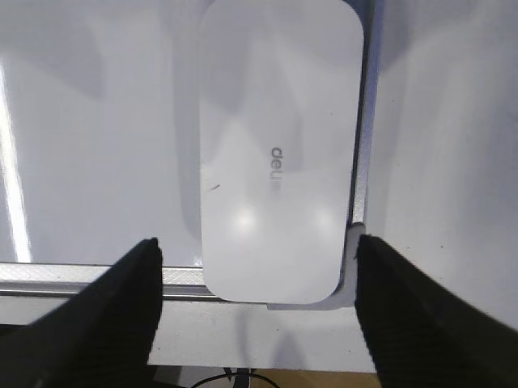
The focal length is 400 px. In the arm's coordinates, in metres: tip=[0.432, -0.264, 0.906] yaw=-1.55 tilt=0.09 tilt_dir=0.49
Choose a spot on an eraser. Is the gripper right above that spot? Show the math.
Eraser: pixel (278, 149)
Where the gripper would land: (259, 202)
Offset right in the picture ≈ 0.007 m
Offset up in the picture ≈ 0.023 m
Picture right, in the arm's axes = (cos(yaw), sin(yaw)) = (cos(-1.55), sin(-1.55)) = (0.021, -1.000)
Picture up, in the arm's axes = (-sin(yaw), cos(yaw)) = (1.000, 0.021)
Move = offset right · picture right + offset up · picture up = 0.007 · (0.021, -1.000) + 0.023 · (1.000, 0.021) = (0.023, -0.007) m
New position = tip + move = (0.432, -0.264) + (0.023, -0.007) = (0.455, -0.271) m
Length of the move = √(0.023² + (-0.007)²) = 0.024 m
Lined up (within 0.02 m)? 0.024 ≥ 0.02, so no
